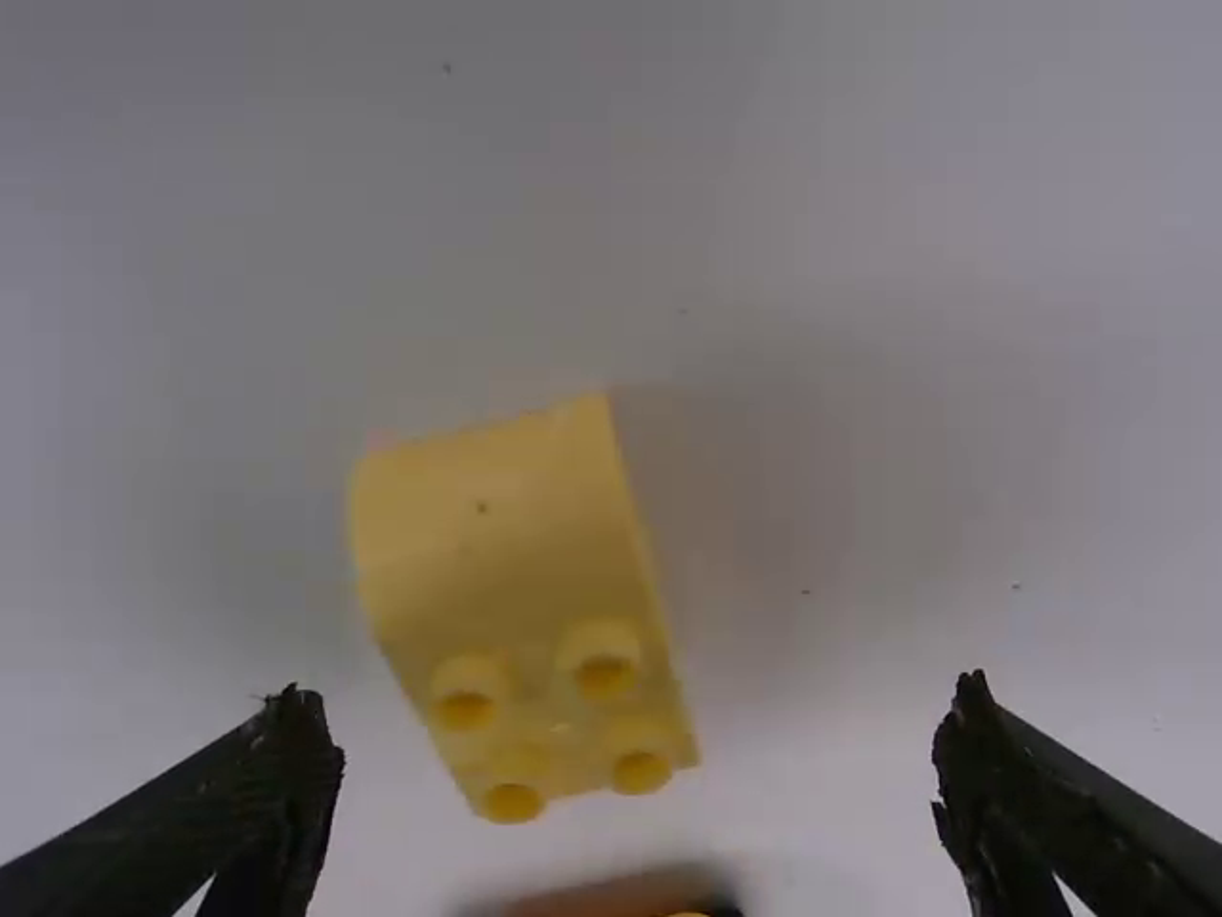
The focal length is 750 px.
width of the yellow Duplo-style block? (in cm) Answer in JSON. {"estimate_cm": 3.2}
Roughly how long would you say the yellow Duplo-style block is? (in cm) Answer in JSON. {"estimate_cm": 4.9}
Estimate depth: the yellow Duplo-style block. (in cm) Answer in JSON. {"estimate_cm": 8.2}
